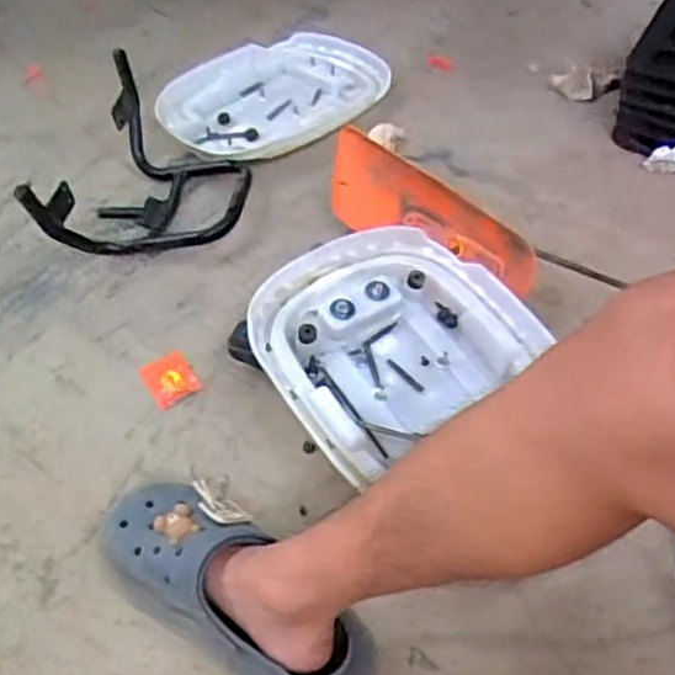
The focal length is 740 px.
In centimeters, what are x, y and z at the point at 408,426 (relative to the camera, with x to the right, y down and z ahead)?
(6.9, 8.7, 72.2)

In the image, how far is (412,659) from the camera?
2.010 feet

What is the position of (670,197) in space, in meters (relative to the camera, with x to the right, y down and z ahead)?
(0.452, -0.189, 1.009)

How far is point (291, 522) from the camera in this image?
714 millimetres

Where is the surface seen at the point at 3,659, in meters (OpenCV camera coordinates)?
(-0.289, 0.279, 0.638)

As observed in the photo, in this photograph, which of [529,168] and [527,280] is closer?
[527,280]

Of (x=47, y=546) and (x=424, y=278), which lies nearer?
(x=47, y=546)

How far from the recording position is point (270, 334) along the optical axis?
765 millimetres

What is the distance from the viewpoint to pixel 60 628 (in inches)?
25.65

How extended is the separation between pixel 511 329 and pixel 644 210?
1.185 ft

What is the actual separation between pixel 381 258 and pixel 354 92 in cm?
46.3

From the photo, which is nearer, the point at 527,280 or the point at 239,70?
the point at 527,280

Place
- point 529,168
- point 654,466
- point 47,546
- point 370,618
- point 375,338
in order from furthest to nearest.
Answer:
point 529,168 > point 375,338 > point 47,546 > point 370,618 > point 654,466

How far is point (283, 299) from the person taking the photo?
0.800 meters

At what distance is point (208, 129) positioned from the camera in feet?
3.737

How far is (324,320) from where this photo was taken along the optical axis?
77.2 cm

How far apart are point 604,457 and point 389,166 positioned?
654 millimetres

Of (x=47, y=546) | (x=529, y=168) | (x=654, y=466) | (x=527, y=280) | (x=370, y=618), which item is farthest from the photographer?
(x=529, y=168)

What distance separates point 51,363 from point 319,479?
35.7 cm

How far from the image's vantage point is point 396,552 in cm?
47.8

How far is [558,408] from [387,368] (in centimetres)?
39.6

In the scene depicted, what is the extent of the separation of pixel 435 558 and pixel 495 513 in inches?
2.51

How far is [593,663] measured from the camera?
60.3 cm
